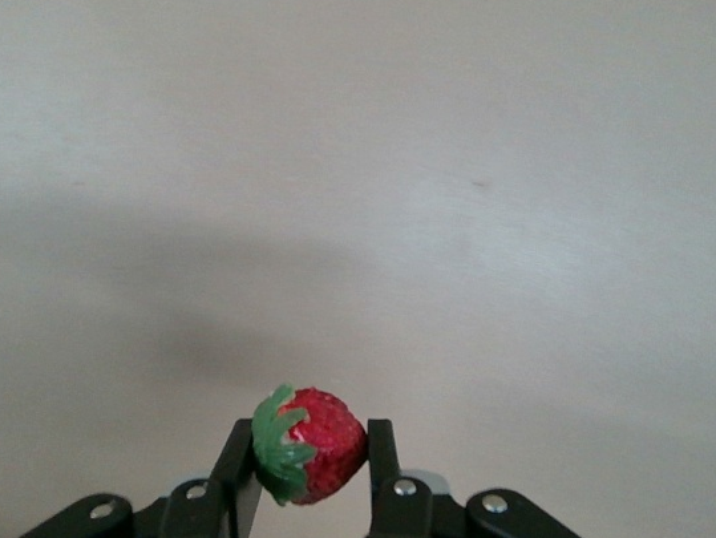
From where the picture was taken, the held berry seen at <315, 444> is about fourteen centimetres away.
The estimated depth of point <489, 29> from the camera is thirty centimetres.
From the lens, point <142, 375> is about thirty-one centimetres away.
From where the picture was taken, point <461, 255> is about thirty-one centimetres away.
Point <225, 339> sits thirty-one centimetres from the camera.
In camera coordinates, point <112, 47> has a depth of twenty-nine centimetres.
